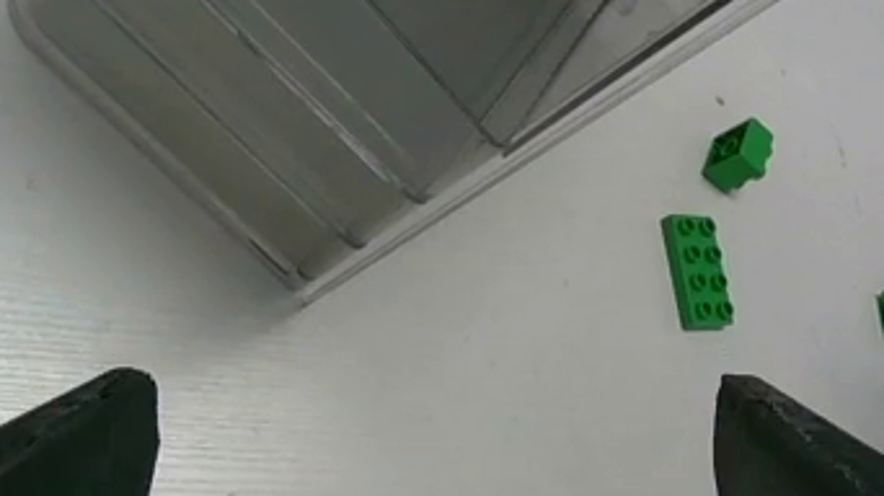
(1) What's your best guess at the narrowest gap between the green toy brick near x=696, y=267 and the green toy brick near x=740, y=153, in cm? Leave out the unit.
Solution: 3.3
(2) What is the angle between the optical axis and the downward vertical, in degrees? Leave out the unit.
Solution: 36
